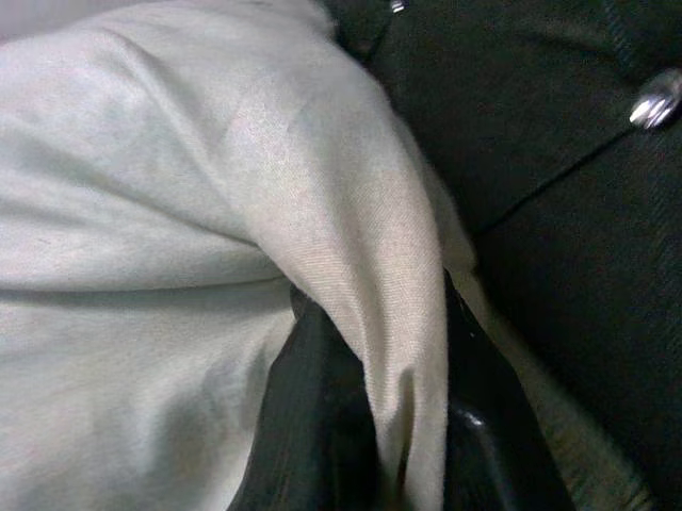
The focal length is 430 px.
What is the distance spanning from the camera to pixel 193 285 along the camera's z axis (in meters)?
0.092

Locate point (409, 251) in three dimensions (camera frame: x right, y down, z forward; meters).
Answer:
(0.010, 0.000, 0.065)

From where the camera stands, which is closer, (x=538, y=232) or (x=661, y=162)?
(x=661, y=162)

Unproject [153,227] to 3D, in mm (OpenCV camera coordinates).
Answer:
(-39, -5, 90)

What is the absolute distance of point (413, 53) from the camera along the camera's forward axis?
322 millimetres

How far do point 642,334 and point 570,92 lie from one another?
114 mm

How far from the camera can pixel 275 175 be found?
0.081m

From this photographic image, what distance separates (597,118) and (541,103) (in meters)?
0.034

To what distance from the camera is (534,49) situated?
0.214 meters

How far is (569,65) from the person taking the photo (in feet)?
0.642

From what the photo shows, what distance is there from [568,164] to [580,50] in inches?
1.97

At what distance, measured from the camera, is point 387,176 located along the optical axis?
0.236ft

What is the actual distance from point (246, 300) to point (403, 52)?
302 mm

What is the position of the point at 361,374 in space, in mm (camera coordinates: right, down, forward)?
(3, 17, 61)

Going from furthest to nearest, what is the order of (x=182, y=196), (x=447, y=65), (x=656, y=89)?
(x=447, y=65), (x=656, y=89), (x=182, y=196)

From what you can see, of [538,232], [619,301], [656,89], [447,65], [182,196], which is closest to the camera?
[182,196]

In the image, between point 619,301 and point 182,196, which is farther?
point 619,301

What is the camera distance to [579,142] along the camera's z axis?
0.659 ft

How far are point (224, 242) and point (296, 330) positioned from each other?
0.028 m

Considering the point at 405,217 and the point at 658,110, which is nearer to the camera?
the point at 405,217

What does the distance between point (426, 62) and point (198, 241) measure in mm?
273

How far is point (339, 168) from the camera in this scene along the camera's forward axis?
0.074 m

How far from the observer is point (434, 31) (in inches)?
11.55
